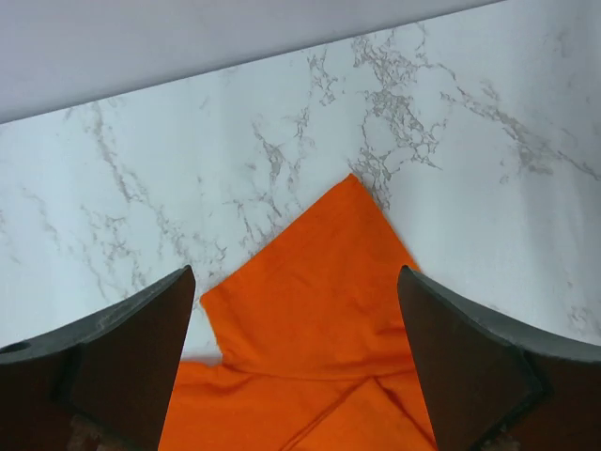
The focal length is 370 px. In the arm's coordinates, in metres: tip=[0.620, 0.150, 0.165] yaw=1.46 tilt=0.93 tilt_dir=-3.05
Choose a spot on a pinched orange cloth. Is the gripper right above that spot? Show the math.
Pinched orange cloth: at (315, 375)
Where the gripper would land: (343, 260)
Error right in the picture ≈ -0.023 m
Error up in the picture ≈ -0.091 m
Picture right, in the arm's axes = (cos(yaw), sin(yaw)) = (cos(1.46), sin(1.46)) = (0.111, 0.994)
Picture up, in the arm's axes = (-sin(yaw), cos(yaw)) = (-0.994, 0.111)
Move = error right × picture right + error up × picture up = -0.023 × (0.111, 0.994) + (-0.091) × (-0.994, 0.111) = (0.088, -0.033) m
Target = tip + move = (0.620, 0.150) + (0.088, -0.033) = (0.708, 0.117) m
Length of the move = √(0.088² + (-0.033)²) = 0.094 m
Lined up (within 0.02 m)? 0.094 ≥ 0.02, so no
